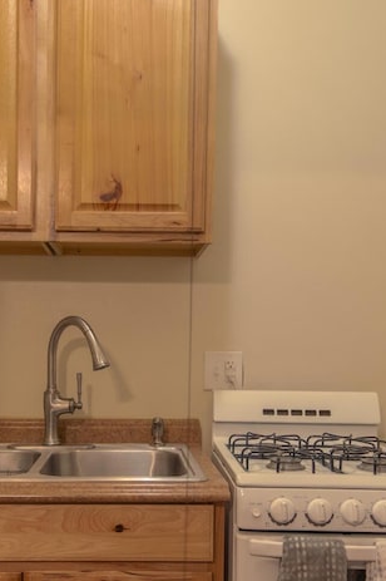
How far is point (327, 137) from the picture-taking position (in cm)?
238

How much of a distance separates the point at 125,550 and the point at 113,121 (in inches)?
43.9

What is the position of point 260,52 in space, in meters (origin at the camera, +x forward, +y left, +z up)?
(2.38, -0.21, 0.74)

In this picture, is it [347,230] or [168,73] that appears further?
[347,230]

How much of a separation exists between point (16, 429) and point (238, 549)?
3.01ft

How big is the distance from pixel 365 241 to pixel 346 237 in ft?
0.20

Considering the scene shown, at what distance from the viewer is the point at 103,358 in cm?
205

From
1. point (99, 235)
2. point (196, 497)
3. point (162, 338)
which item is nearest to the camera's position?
point (196, 497)

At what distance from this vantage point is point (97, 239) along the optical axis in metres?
1.94

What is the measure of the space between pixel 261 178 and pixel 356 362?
2.18 ft

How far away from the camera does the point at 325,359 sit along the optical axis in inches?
91.8

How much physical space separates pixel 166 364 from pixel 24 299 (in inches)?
19.7

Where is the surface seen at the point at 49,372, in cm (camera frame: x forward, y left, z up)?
(211, 44, -25)

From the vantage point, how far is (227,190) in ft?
7.67

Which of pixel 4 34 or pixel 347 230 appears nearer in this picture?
pixel 4 34

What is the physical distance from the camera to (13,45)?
1.94 m

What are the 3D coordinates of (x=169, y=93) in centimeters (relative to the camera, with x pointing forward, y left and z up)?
(197, 7, 52)

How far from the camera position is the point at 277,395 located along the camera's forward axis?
2215mm

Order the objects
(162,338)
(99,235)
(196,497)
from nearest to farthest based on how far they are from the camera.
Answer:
1. (196,497)
2. (99,235)
3. (162,338)

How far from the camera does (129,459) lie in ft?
6.89

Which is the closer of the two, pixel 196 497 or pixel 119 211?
pixel 196 497

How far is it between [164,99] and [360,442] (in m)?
1.13

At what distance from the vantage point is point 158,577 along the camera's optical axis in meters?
1.57
